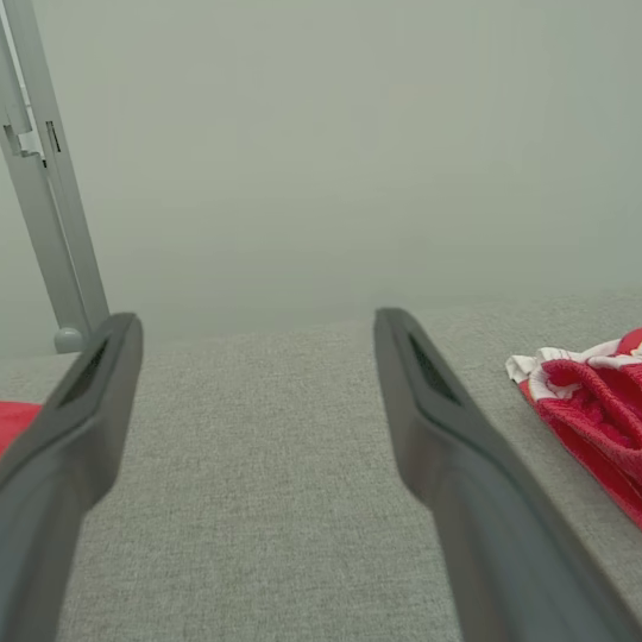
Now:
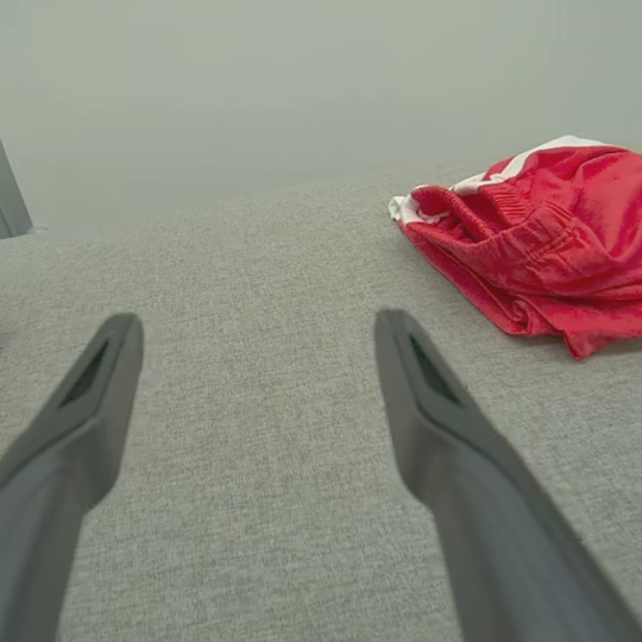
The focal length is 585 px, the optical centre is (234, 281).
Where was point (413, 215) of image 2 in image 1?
[543, 388]
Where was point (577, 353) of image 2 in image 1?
out of view
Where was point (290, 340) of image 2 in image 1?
[410, 533]
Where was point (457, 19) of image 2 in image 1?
[557, 145]
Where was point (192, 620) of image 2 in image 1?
out of view
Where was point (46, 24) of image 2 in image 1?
[147, 135]
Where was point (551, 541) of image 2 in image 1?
on the gripper
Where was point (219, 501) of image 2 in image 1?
out of view
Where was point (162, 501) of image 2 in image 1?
out of view
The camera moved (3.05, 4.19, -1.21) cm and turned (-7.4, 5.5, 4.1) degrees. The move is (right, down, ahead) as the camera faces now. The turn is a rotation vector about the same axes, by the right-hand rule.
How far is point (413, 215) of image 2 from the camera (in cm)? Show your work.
Same point in image 1: (543, 388)
Lens distortion: small
With the camera's turn undone = (543, 388) rotated by (7.4, -5.5, -4.1) degrees = (475, 289)
Parallax in y = 289 − 215 = 74 px
Pixels from centre = 289 − 281 = 8 px
Depth = (focal length × move down − pixels from centre × move ahead) ÷ parallax = (585 × 4.19 − 8 × (-1.21)) ÷ 74 = (2451.15 − (-9.68)) ÷ 74 = 2460.83 ÷ 74 = 33.3 cm
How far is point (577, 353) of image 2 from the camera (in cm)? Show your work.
Same point in image 1: out of view, so can't triangulate
Estimated depth ≈ 24.6 cm
